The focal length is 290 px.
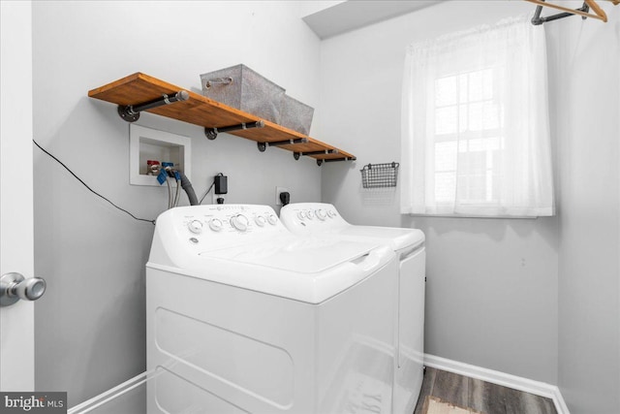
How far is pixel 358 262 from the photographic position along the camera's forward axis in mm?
980

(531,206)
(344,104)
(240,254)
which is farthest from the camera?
(344,104)

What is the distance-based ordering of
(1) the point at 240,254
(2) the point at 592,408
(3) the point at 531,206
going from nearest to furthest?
(1) the point at 240,254 → (2) the point at 592,408 → (3) the point at 531,206

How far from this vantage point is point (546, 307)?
1703 millimetres

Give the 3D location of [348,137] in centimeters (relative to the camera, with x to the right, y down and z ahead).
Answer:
(30, -55, 232)

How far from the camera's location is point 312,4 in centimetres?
214

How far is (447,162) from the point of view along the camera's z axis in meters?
1.89

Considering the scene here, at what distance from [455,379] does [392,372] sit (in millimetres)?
1030

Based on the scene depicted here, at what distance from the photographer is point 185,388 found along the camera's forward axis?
0.92 meters

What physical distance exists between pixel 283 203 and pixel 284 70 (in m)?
0.92

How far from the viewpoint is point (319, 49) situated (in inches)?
96.7

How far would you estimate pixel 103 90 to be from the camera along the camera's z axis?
37.9 inches

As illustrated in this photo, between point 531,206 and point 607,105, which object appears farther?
point 531,206

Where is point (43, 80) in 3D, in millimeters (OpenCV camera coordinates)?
(-835, -394, 919)

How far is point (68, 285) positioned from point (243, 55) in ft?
4.55

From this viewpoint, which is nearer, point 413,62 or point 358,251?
point 358,251

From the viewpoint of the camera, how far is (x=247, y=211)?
1.32m

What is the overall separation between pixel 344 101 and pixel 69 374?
87.8 inches

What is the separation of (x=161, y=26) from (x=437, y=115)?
1.61 m

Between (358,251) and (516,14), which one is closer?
(358,251)

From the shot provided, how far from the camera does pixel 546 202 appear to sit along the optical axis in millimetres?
1600

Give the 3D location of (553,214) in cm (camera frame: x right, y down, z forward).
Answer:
(133, 4, 160)

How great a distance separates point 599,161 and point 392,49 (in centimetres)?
151
